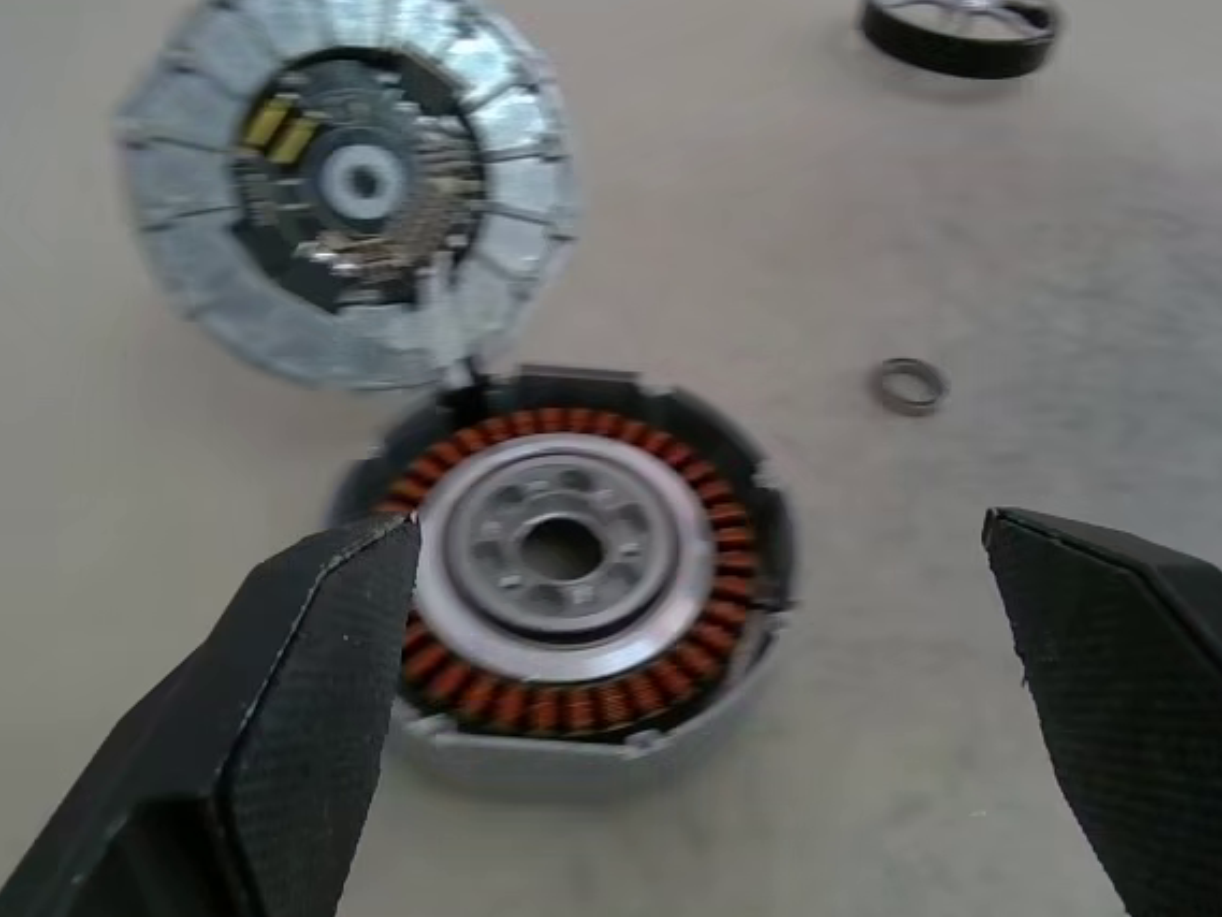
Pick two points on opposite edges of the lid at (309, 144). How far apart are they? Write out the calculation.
True span ~ 7.8 cm
Opposite edges: (163, 50), (540, 294)
Span in pixels = sqrt((540 - 163)**2 + (294 - 50)**2) = 449 px
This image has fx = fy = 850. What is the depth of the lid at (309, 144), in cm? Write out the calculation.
Distance = focal length * true span / span in pixels = 850 * 7.8 / 449 = 14.8 cm
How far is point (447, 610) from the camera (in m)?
0.147
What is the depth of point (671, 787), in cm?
15.0
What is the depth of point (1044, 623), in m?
0.089
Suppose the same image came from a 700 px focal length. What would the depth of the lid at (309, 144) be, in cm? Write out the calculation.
Distance = focal length * true span / span in pixels = 700 * 7.8 / 449 = 12.2 cm
